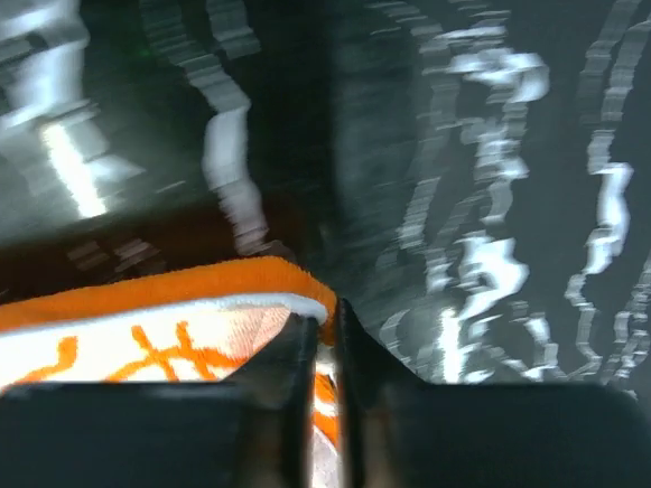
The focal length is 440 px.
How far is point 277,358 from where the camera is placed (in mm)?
92

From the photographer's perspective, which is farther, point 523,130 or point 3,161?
point 523,130

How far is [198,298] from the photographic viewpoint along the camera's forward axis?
12.7 centimetres

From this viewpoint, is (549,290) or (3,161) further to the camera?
(549,290)

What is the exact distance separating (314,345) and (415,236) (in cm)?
6.9

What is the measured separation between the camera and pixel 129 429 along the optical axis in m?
0.032

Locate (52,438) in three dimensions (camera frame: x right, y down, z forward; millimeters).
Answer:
(-20, 14, 32)

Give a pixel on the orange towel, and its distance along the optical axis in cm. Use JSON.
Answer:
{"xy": [135, 336], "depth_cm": 13.5}

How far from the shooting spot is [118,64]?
4.58 inches

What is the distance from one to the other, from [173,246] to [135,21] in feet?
0.218

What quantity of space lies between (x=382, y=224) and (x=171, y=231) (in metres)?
0.072

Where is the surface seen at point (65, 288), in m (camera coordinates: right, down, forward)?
(-0.086, 0.015, 0.144)

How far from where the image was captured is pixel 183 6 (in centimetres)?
11.3

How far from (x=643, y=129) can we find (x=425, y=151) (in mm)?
87

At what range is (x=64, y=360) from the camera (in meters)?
0.135

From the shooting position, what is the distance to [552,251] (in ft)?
0.595

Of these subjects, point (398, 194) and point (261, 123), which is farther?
point (398, 194)

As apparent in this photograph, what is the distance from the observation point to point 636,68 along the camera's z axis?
14.8 cm
